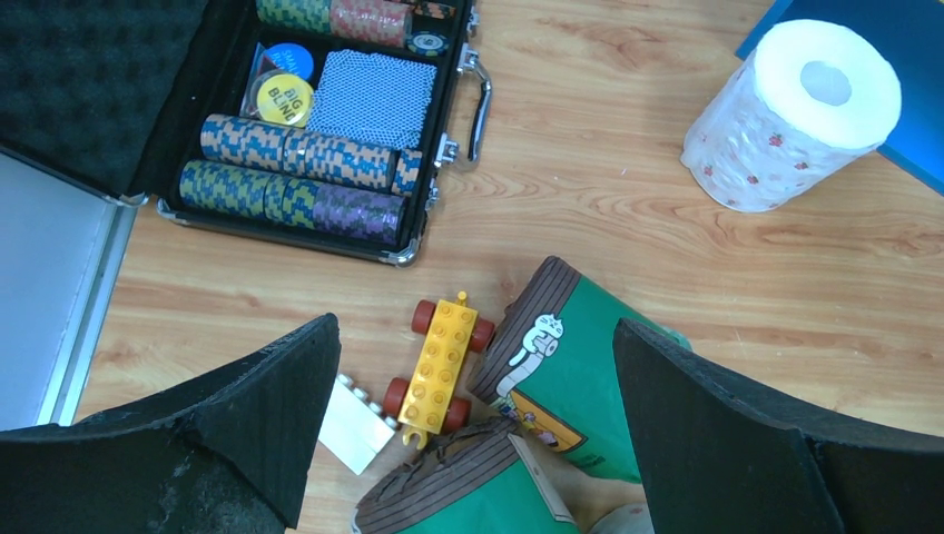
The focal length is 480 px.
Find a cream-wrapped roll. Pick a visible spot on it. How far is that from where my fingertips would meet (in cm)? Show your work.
Where the fingertips would meet: at (476, 328), depth: about 14.9 cm
Cream-wrapped roll: at (804, 110), depth: about 33.6 cm
Ahead = object depth - fingertip depth = 33.6 - 14.9 = 18.7 cm
Right of the fingertips: about 23.0 cm
Down from the fingertips: about -13.1 cm
Distance = sqrt(ahead^2 + right^2 + down^2) = sqrt(18.7^2 + 23.0^2 + (-13.1)^2) = 32.4 cm
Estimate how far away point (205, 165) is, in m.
0.374
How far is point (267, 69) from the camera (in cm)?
42.7
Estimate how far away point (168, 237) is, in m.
0.401
